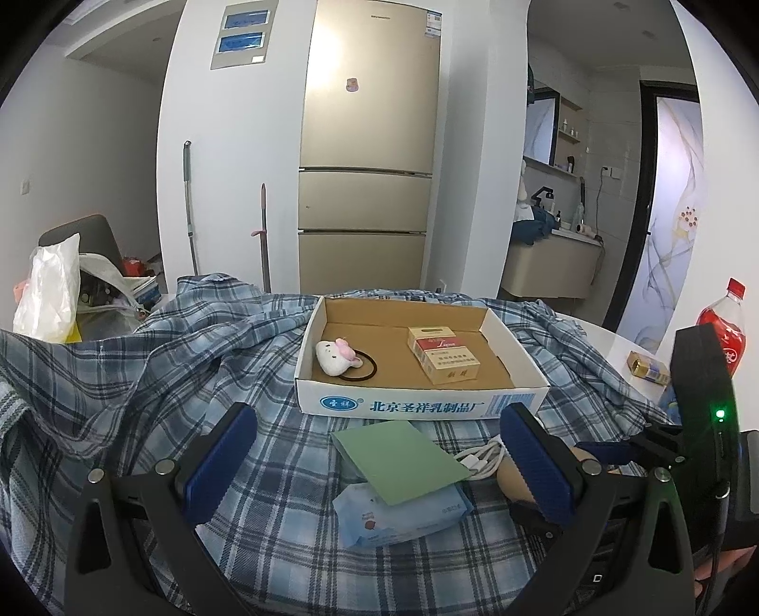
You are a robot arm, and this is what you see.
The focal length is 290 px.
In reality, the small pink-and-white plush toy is 3.8 cm wide.
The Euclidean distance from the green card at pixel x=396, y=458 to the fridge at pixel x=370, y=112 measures 113.5 cm.
